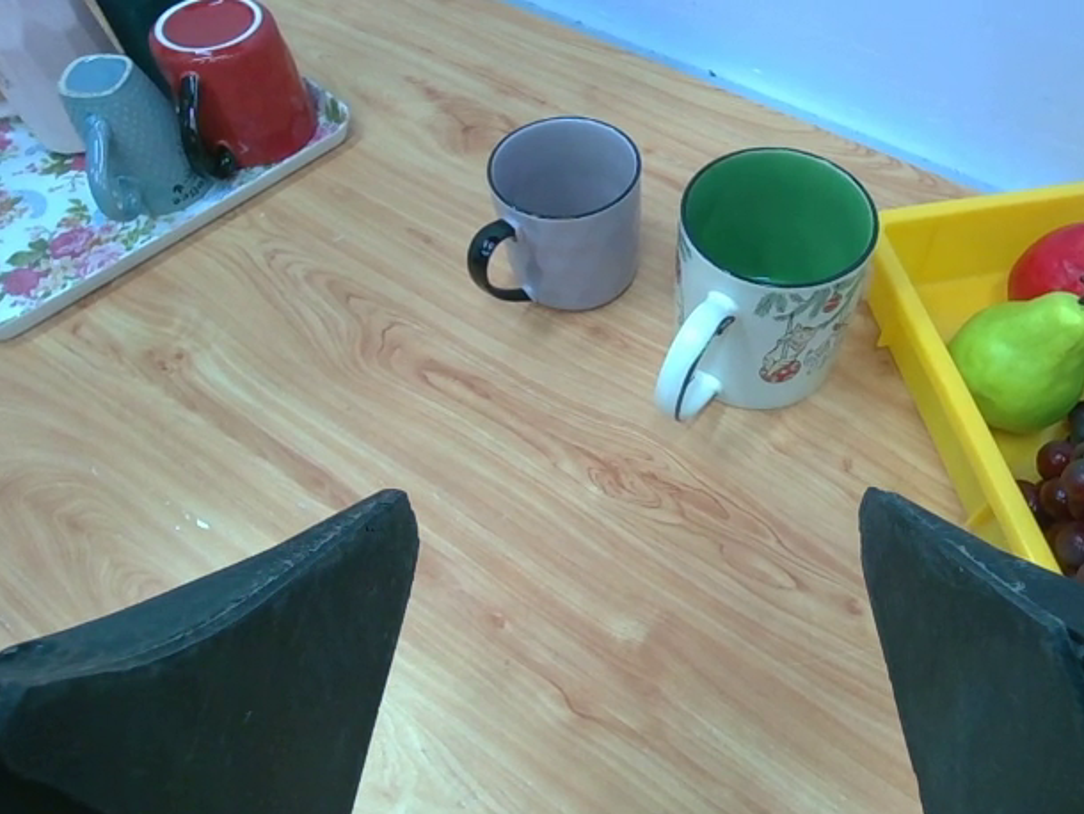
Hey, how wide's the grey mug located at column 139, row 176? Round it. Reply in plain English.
Something like 6 cm.
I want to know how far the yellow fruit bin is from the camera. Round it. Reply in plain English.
I'd estimate 48 cm.
